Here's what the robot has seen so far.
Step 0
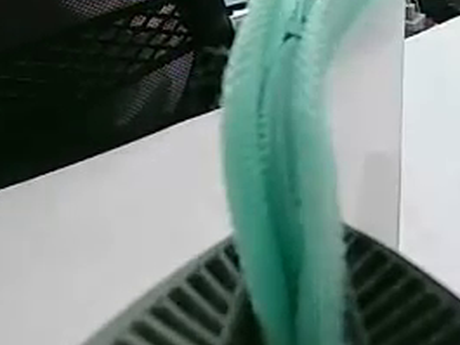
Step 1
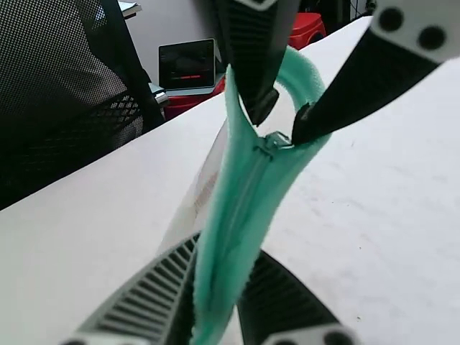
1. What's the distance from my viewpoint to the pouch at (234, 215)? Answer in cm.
Looks like 10.5 centimetres.
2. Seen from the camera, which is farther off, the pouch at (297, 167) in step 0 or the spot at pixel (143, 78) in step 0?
It's the spot at pixel (143, 78) in step 0.
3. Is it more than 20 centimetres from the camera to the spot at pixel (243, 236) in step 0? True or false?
False.
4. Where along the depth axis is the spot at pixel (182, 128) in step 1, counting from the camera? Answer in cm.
Its depth is about 54.9 centimetres.
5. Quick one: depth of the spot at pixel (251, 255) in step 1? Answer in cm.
10.7 centimetres from the camera.
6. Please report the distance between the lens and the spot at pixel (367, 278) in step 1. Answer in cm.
Its depth is about 25.9 centimetres.
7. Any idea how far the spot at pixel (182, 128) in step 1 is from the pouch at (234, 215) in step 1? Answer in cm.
Around 46.0 centimetres, point to point.
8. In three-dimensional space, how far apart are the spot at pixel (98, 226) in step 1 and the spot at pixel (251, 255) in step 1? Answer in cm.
Straight line: 33.7 centimetres.
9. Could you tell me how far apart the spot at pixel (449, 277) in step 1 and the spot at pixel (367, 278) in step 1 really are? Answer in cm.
About 5.8 centimetres.
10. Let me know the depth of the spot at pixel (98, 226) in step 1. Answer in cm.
39.7 centimetres, roughly.
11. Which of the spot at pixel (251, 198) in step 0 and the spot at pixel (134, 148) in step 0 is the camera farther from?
I think the spot at pixel (134, 148) in step 0.
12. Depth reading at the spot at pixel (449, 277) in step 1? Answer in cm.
Somewhere near 24.4 centimetres.
